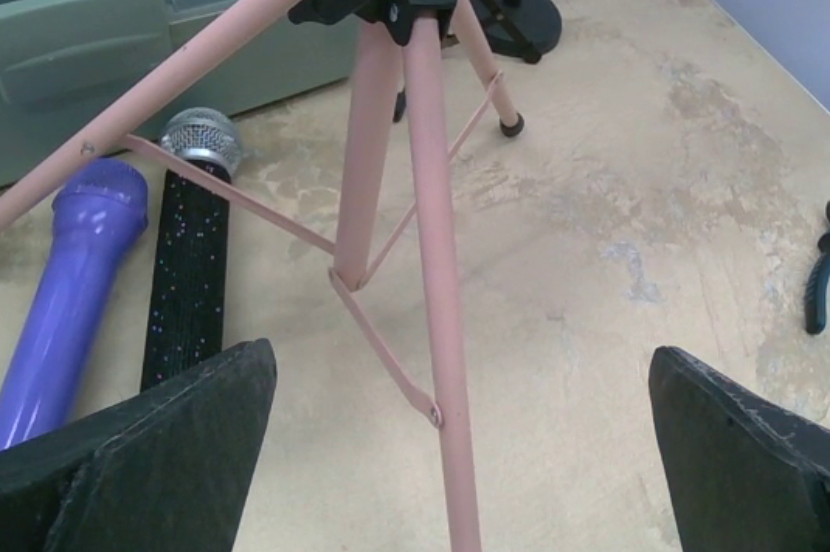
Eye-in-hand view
Moving a pointer rightward across the image, is the pink pole located at <269, 2> reached after the purple microphone located at <100, 205>? Answer: yes
Working up from the photo's lower edge, would the pink pole located at <269, 2> be met later than the purple microphone located at <100, 205>? Answer: yes
If a person described the pink pole located at <269, 2> as being to the left of the purple microphone located at <100, 205> here, did they make an error? Answer: yes
First claim: the black silver-headed microphone located at <199, 135> is not nearer the camera than the pink pole located at <269, 2>. Second claim: the pink pole located at <269, 2> is not nearer the camera than the black silver-headed microphone located at <199, 135>. Which is mistaken, the first claim or the second claim? Answer: the second claim
